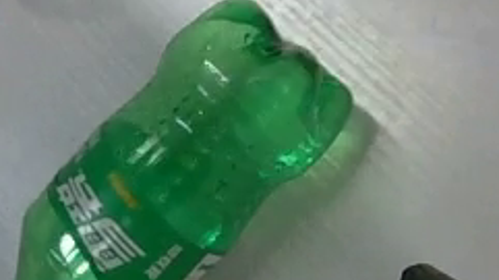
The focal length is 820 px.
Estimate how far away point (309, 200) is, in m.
0.291
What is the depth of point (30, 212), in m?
0.277
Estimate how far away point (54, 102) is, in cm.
33.3
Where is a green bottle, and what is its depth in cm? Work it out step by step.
Location: (241, 108)
Endpoints: (81, 150), (204, 270)
Size in the image = √((204 - 81)² + (270 - 150)²) = 172 px
Actual size ≈ 5.6 cm
Distance = focal length × actual size / size in the image = 820 × 5.6 / 172 = 26.7 cm
